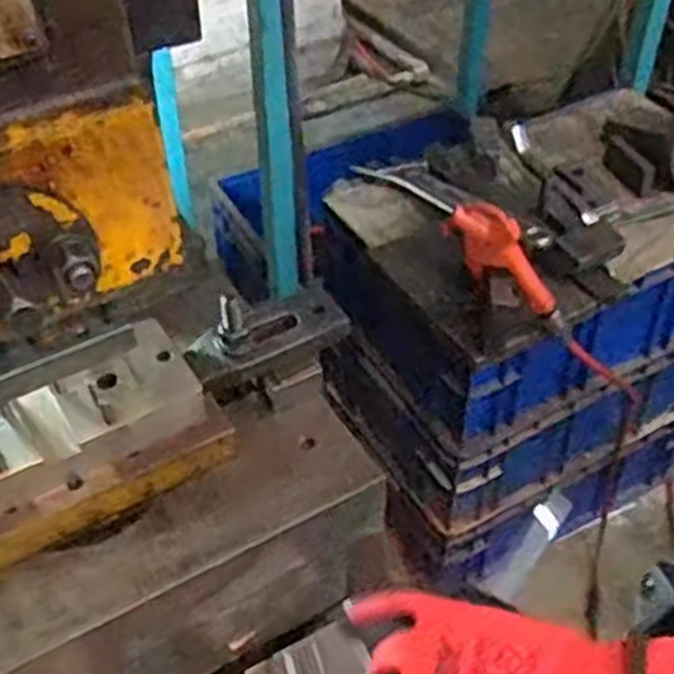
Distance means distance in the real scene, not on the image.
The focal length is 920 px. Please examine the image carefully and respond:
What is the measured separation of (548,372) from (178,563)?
1.929 feet

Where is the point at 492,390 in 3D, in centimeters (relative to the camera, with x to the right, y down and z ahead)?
(16.8, 5.8, 99.1)

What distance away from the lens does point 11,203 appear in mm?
393

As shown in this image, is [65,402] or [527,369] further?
[527,369]

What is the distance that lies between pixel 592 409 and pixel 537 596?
0.921 ft

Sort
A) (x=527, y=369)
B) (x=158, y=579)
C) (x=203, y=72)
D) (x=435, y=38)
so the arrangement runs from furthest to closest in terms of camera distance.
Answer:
(x=435, y=38), (x=203, y=72), (x=527, y=369), (x=158, y=579)

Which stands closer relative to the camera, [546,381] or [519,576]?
[546,381]

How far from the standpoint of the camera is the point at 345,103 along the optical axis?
2100mm

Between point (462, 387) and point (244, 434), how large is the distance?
1.312ft

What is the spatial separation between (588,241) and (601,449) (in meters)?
0.335

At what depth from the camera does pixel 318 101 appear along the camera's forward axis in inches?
82.66

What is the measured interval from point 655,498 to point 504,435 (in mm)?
441

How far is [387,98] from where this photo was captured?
208.1cm

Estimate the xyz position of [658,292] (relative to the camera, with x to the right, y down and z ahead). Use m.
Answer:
(0.369, -0.050, 1.060)

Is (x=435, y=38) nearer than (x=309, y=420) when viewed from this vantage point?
No

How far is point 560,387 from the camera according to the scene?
106.5 centimetres

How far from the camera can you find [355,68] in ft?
7.221

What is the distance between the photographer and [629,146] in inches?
42.86

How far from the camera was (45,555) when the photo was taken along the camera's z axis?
22.35 inches

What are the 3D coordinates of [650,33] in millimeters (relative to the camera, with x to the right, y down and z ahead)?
(442, -425, 1324)

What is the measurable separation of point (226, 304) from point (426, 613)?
28.7 centimetres

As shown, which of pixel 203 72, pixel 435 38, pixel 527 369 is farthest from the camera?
pixel 435 38

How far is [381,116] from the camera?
82.02 inches
